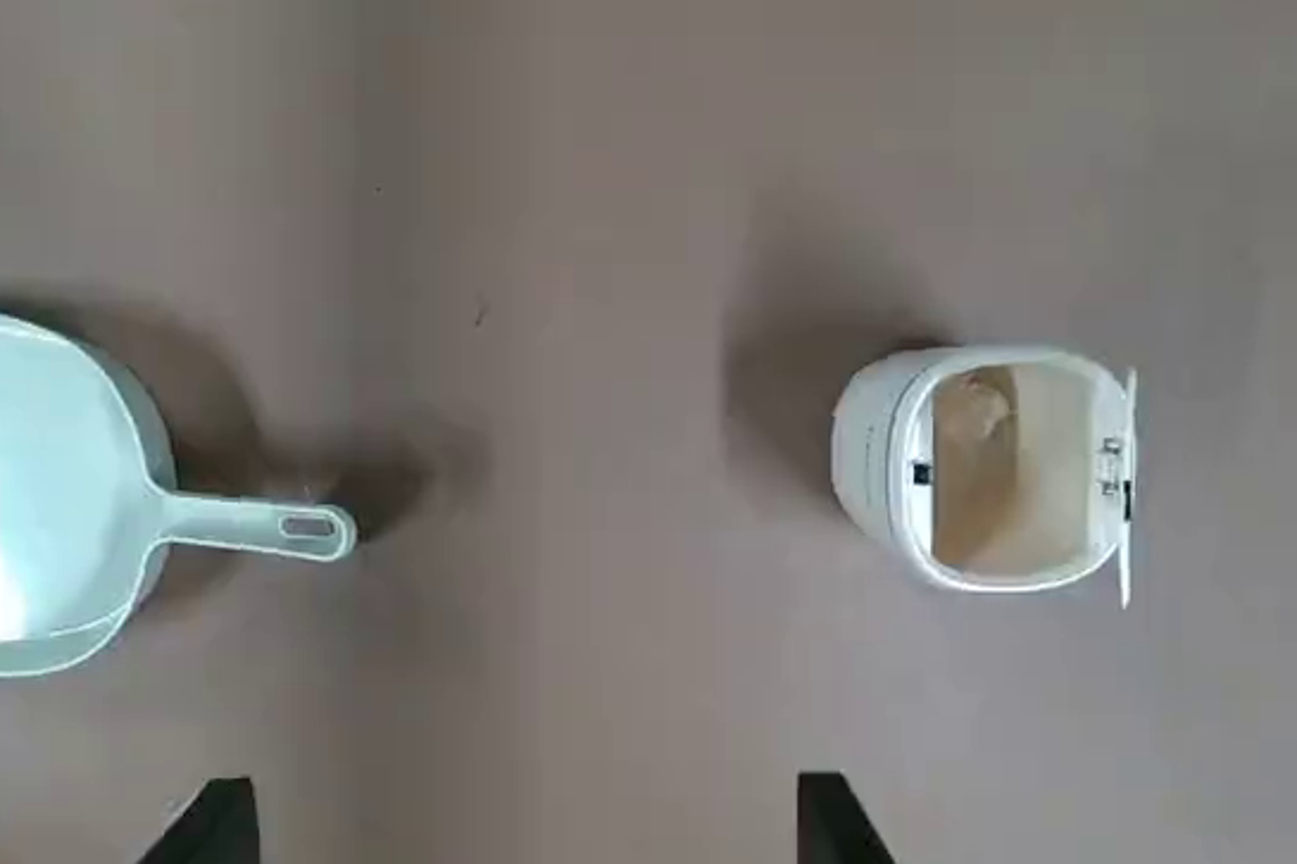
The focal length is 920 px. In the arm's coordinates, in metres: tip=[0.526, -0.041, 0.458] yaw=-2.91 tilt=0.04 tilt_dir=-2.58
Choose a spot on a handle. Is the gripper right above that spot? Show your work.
Handle: at (305, 531)
Spot straight below the gripper: (549, 471)
Gap right in the picture: about -0.145 m
Gap up in the picture: about -0.028 m
Picture right, in the arm's axes = (cos(yaw), sin(yaw)) = (cos(-2.91), sin(-2.91)) = (-0.973, -0.230)
Picture up, in the arm's axes = (-sin(yaw), cos(yaw)) = (0.230, -0.973)
Move = gap right * picture right + gap up * picture up = -0.145 * (-0.973, -0.230) + (-0.028) * (0.230, -0.973) = (0.135, 0.061) m
New position = tip + move = (0.526, -0.041) + (0.135, 0.061) = (0.661, 0.020) m
Length of the move = sqrt(0.135^2 + 0.061^2) = 0.148 m
Lined up (within 0.02 m)? 0.148 >= 0.02, so no
